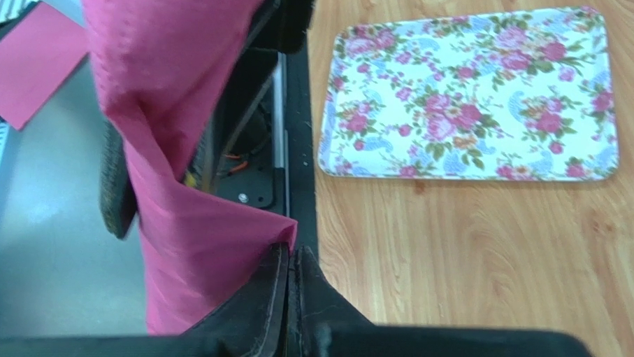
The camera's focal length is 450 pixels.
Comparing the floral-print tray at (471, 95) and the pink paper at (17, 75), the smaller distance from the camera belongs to the floral-print tray.
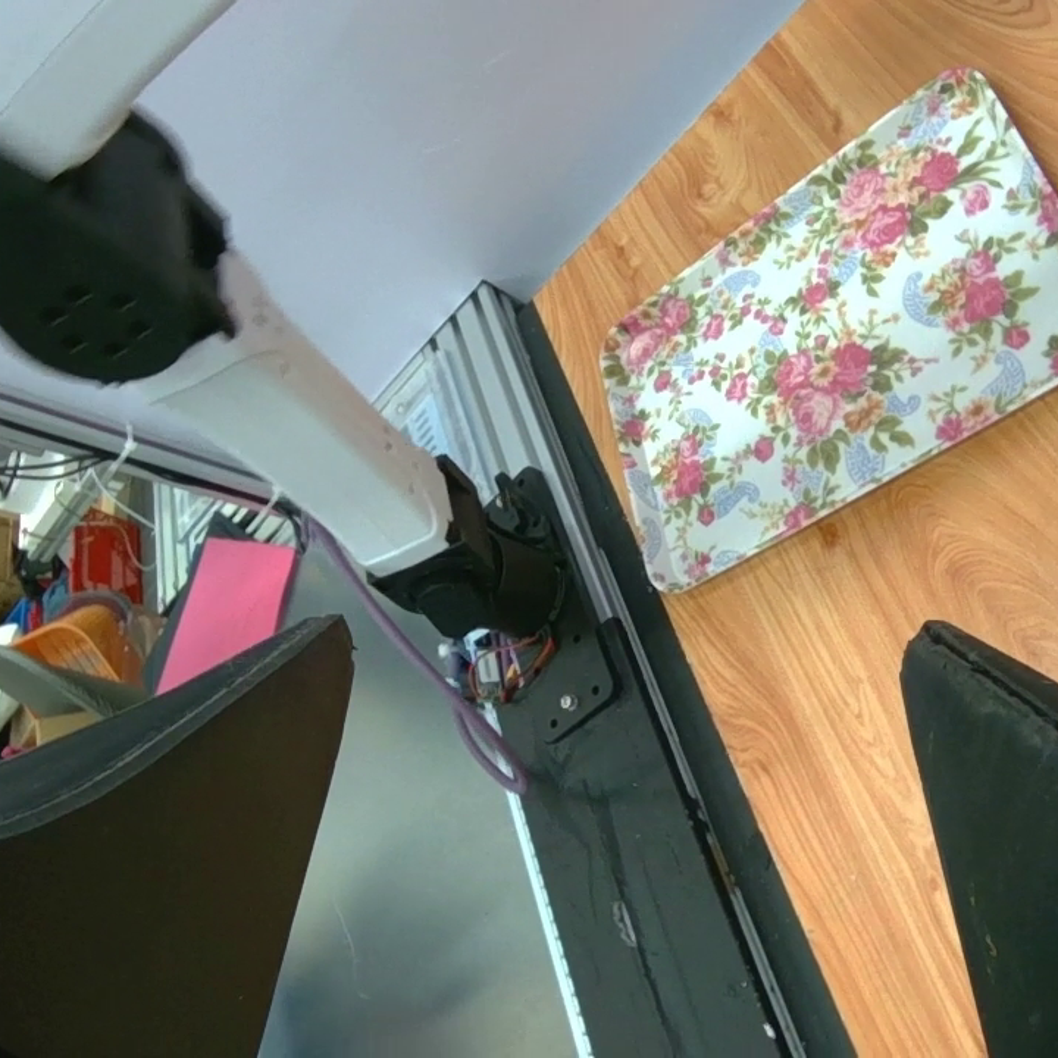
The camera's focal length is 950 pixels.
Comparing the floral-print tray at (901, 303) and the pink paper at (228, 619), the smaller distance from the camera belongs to the floral-print tray.
